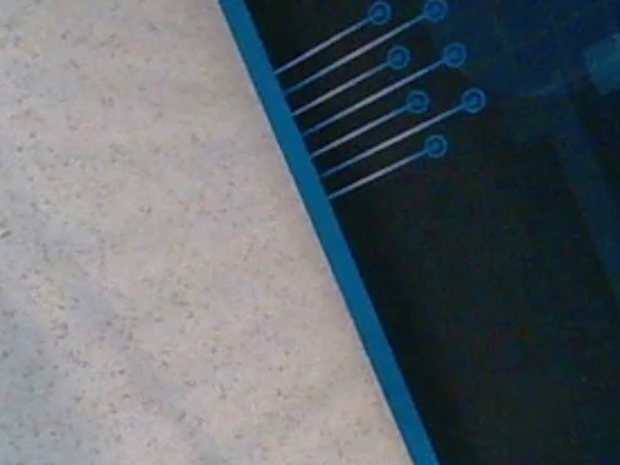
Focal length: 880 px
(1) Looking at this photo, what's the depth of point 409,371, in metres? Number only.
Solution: 0.713
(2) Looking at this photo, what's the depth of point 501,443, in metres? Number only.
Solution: 0.688
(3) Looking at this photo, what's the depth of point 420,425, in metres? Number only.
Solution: 0.699
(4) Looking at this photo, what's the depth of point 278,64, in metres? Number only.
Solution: 0.735
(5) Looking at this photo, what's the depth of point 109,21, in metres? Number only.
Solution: 0.529
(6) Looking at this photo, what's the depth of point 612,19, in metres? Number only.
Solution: 0.638
